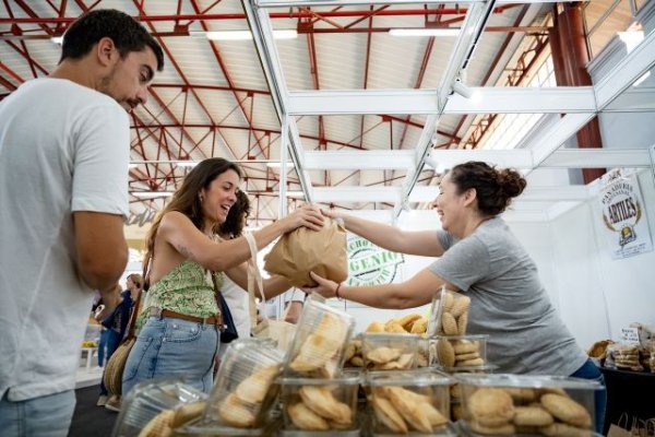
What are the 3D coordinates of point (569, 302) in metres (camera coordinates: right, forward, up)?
(3.00, 5.05, -1.03)

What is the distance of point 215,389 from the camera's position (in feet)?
2.43

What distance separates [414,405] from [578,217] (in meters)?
5.02

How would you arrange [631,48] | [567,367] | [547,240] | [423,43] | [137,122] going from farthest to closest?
[137,122] → [423,43] → [547,240] → [631,48] → [567,367]

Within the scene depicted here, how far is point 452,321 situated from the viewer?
1151mm

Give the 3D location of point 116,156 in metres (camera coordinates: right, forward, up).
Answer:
(-0.47, 0.90, 0.14)

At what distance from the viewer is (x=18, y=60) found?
369 inches

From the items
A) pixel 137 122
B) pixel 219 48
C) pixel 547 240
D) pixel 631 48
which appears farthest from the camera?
pixel 137 122

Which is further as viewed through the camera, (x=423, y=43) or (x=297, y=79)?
(x=297, y=79)

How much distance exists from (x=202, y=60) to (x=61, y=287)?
370 inches

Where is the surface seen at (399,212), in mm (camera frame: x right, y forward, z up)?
(869, 4957, 73)

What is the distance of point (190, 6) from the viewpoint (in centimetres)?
780

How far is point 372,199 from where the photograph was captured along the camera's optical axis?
450 centimetres

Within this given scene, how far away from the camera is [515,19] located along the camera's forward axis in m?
7.23

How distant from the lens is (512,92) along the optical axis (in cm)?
292

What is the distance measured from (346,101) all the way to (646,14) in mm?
4507

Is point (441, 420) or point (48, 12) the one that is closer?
point (441, 420)

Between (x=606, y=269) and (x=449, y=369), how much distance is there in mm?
4428

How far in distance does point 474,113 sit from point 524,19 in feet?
19.3

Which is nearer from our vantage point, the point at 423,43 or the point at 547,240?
the point at 547,240

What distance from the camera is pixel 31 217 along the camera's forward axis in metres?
0.87

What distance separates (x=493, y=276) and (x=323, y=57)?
7572mm

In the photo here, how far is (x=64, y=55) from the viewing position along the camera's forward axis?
1.06 metres
